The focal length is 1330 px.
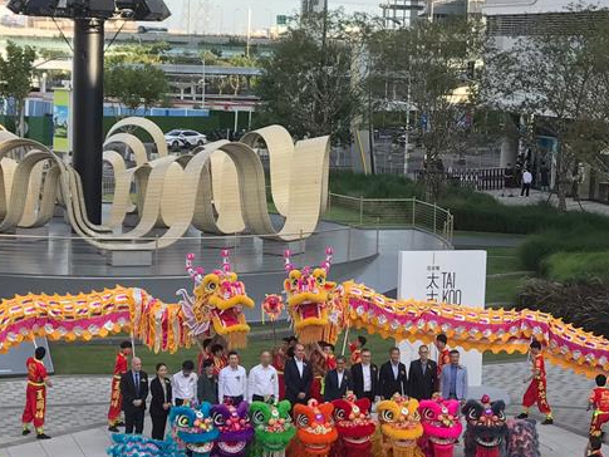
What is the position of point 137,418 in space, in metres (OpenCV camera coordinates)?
(-2.36, 2.69, 18.75)

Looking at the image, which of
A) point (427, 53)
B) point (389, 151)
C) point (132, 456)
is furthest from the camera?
point (389, 151)

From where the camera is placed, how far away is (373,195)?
153 feet

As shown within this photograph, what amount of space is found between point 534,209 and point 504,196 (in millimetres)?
10580

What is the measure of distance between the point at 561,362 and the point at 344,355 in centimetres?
376

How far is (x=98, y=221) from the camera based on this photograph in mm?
32353

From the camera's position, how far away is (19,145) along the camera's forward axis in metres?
29.9

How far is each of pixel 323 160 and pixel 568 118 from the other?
1604cm

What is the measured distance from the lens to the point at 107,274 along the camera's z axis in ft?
87.8

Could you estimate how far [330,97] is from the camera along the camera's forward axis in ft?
173

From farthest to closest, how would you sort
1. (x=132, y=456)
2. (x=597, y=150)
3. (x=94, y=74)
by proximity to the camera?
1. (x=597, y=150)
2. (x=94, y=74)
3. (x=132, y=456)

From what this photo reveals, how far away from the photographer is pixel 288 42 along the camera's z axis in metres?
53.4

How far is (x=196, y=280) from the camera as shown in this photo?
19.3 m

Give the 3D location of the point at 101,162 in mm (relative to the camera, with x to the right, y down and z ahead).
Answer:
(-4798, -1554, 31426)

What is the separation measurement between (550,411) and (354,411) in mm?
4619

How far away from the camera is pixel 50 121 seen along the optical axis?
217 ft

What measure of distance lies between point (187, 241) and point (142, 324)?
36.0ft

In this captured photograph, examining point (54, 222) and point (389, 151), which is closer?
point (54, 222)

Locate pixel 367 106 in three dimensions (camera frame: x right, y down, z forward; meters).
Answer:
(2.50, -4.87, 53.03)

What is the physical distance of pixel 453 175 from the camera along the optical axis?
52.5 metres

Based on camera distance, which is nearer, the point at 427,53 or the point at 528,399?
the point at 528,399

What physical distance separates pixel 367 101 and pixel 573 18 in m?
10.4

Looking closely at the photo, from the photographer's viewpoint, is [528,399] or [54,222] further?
[54,222]
